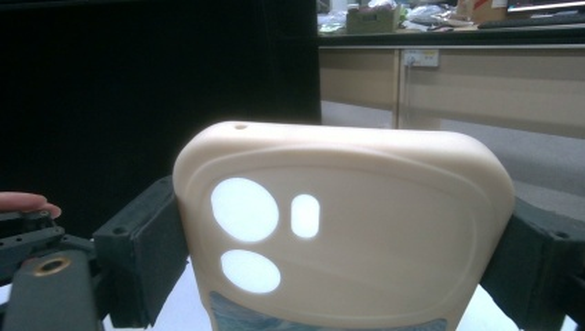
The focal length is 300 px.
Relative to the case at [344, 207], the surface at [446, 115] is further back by 149.2 cm.
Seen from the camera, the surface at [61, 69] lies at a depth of 79.8 cm.
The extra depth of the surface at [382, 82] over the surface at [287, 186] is 164.1 cm.
